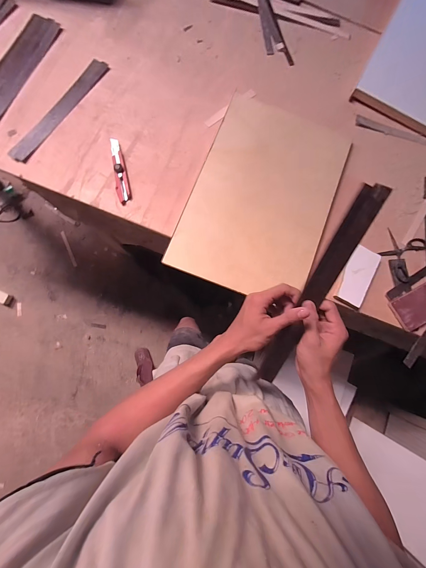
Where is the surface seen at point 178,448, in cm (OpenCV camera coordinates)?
(-3.2, 15.3, 23.0)

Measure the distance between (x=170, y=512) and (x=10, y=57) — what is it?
99.8 centimetres

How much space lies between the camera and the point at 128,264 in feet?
4.536

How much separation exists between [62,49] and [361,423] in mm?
1884

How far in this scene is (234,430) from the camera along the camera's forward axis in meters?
0.310

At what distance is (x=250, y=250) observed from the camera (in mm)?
598

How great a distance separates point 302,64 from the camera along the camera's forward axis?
0.690m

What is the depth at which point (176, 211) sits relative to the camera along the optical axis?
611 millimetres

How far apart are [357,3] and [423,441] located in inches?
64.42

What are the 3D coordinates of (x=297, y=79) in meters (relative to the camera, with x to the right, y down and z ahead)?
(0.232, -0.566, 0.683)

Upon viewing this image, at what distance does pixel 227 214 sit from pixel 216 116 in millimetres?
267

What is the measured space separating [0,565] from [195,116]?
2.575ft

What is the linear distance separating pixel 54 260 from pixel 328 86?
1454mm

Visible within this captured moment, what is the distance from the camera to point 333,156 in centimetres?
64.0

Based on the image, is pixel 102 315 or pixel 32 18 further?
pixel 102 315

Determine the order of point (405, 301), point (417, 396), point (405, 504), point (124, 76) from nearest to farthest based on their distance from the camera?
point (405, 301) < point (124, 76) < point (405, 504) < point (417, 396)

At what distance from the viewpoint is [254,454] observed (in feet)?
0.955

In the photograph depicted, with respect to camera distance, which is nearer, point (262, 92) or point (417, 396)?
point (262, 92)

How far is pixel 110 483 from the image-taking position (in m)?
0.202

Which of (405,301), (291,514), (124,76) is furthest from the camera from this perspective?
(124,76)

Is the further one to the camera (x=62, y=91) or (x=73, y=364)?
(x=73, y=364)

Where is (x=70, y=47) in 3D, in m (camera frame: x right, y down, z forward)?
(-0.374, -0.620, 0.649)

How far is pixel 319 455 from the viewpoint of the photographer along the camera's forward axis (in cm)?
31.1
